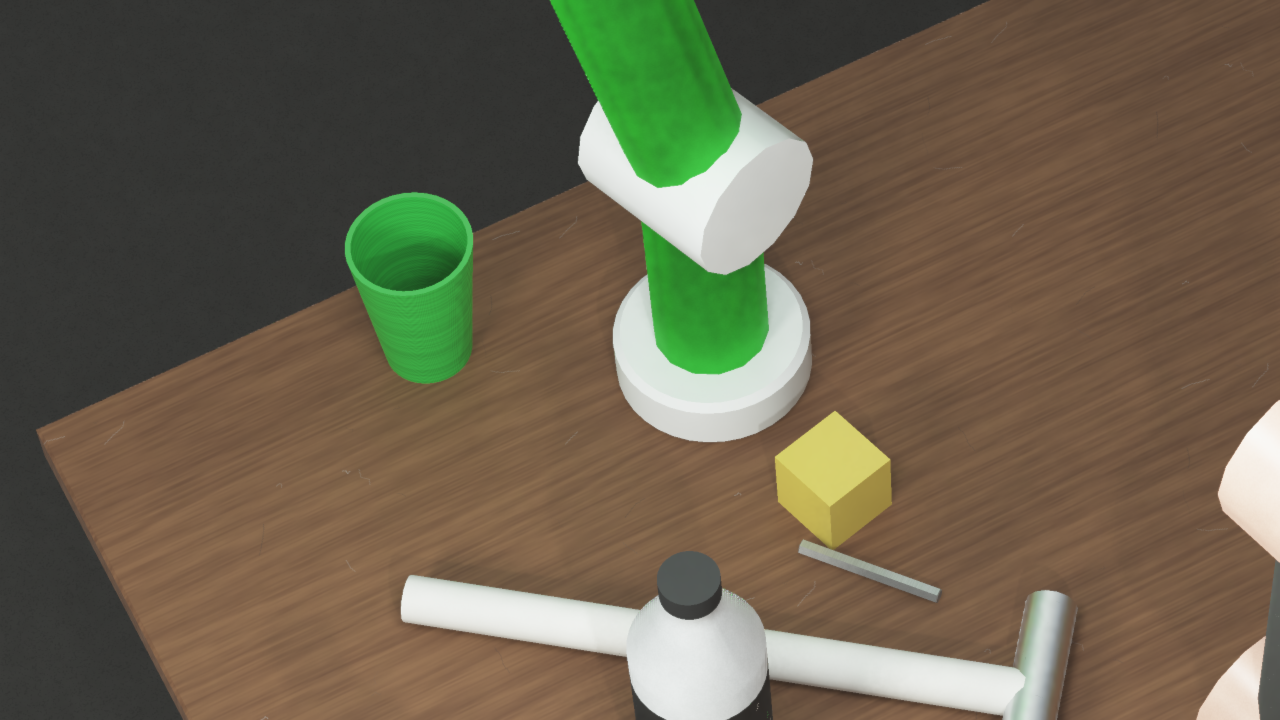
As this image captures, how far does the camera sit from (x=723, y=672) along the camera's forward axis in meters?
1.912

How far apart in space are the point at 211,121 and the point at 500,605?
1300 millimetres

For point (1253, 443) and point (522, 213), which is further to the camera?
point (522, 213)

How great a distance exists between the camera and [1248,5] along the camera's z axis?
231.6 cm

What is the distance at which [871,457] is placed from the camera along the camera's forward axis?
82.81 inches

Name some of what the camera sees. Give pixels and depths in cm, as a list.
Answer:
- block (833, 480): 209.7 cm
- cup (416, 282): 220.6 cm

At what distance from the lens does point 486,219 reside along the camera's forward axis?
10.618 ft

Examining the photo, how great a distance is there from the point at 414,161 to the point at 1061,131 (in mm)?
1088

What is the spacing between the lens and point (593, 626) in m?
2.077

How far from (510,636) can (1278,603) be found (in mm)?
492

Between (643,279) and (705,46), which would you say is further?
(643,279)

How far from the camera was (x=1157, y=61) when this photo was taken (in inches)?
90.42

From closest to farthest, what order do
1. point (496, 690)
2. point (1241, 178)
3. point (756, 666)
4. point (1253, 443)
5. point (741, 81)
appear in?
point (1253, 443), point (756, 666), point (496, 690), point (1241, 178), point (741, 81)

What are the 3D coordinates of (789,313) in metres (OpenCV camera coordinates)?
(0.080, -0.025, 2.170)

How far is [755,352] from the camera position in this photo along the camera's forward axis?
215.3 cm

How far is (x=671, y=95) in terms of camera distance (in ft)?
6.341

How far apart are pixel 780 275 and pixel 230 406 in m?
0.308

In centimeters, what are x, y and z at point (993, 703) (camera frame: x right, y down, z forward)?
(17.9, 17.4, 204.1)
